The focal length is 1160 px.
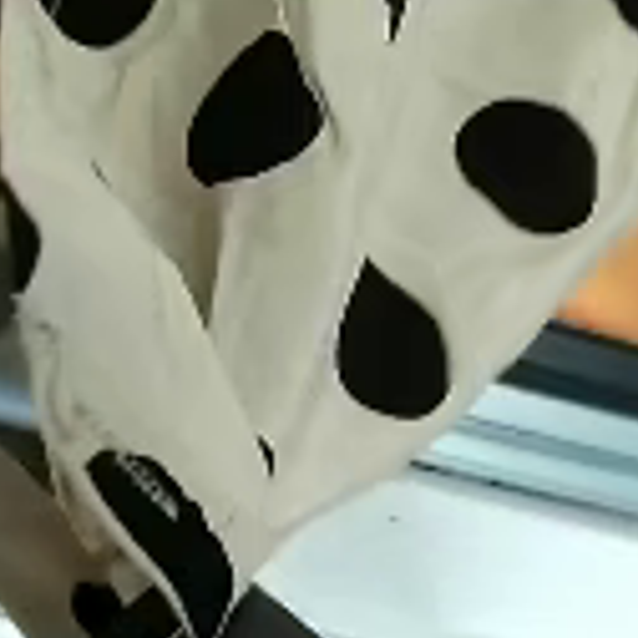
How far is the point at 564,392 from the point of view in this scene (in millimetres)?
443

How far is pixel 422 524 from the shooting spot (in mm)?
457

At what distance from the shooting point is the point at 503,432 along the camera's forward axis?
0.45m

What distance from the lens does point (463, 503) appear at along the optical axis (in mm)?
455

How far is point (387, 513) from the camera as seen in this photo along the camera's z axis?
455 millimetres

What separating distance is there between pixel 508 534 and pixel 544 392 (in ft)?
0.20

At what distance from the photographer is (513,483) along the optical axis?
45.4 cm

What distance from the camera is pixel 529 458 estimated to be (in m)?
0.45

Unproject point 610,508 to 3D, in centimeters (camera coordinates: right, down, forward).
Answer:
(11.3, 7.5, 46.2)

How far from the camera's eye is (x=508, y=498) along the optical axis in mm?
456

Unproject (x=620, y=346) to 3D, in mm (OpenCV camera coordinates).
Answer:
(110, 11, 441)

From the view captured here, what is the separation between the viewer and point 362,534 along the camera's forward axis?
0.46 meters

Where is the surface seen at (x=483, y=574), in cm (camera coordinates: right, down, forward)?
(6.6, 10.3, 46.7)
